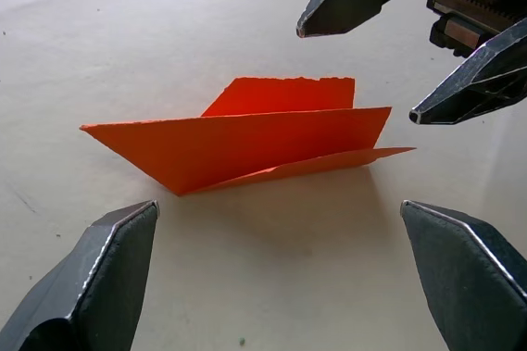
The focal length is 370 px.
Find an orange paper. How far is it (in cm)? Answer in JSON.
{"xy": [269, 128], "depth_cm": 15.7}
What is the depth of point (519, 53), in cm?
11.7
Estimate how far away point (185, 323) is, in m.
0.14
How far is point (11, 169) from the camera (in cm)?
16.4
